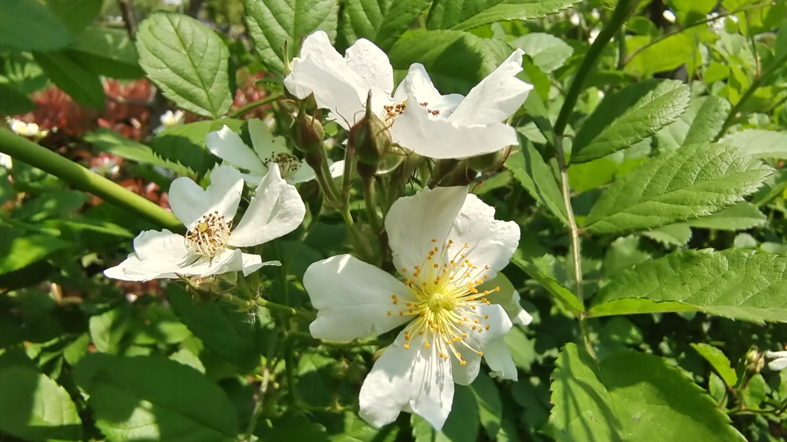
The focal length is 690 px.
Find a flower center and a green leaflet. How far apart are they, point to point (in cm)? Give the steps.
Flower center: at (445, 302), depth ≈ 12.9 cm
Green leaflet: at (677, 188), depth ≈ 13.9 cm
Difference across the image ≈ 5.2 cm
Depth difference = 13.9 − 12.9 = 1.0 cm
Distance = √(difference across the image² + depth difference²) = √(5.2² + 1.0²) = 5.3 cm
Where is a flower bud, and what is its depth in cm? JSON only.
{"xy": [369, 137], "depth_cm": 10.7}
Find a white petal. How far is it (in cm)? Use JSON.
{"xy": [448, 135], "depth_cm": 10.1}
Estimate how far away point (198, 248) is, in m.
0.128
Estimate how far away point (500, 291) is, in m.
0.131
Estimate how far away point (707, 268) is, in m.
0.125
